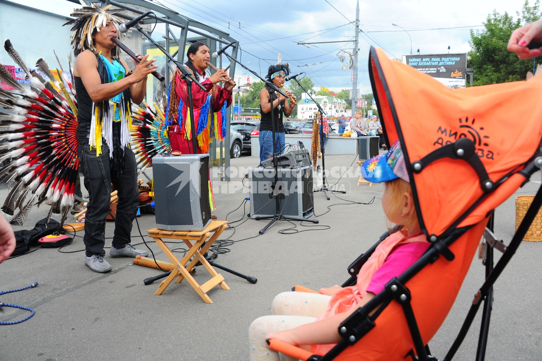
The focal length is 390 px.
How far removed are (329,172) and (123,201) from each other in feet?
24.1

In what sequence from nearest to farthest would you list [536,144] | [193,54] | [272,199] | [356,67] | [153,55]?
[536,144] < [193,54] < [272,199] < [153,55] < [356,67]

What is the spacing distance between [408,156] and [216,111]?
340cm

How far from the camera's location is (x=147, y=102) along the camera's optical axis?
9117 millimetres

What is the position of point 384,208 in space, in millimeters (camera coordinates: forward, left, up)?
(1454, -421, -104)

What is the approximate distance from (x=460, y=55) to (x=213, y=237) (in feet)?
106

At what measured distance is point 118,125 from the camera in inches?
141

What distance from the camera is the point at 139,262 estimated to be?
3.77 metres

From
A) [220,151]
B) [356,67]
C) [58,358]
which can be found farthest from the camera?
[356,67]

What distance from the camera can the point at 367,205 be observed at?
6.60 metres

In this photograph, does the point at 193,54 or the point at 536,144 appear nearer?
the point at 536,144

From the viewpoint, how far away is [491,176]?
123cm

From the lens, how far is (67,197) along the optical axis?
13.5 feet

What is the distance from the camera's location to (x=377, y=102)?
5.23 ft

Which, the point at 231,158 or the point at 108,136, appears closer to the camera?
the point at 108,136

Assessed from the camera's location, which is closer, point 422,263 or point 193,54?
point 422,263

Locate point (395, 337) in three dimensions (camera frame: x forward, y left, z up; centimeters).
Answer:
(132, -42, -53)

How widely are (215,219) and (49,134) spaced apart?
1.97 meters

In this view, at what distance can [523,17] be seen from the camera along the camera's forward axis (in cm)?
2378

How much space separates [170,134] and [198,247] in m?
1.69

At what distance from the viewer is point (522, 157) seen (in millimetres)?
1224

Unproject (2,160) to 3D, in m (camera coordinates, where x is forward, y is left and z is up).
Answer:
(3.76, 2.58, 0.19)

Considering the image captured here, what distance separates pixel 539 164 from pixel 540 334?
1.89 metres
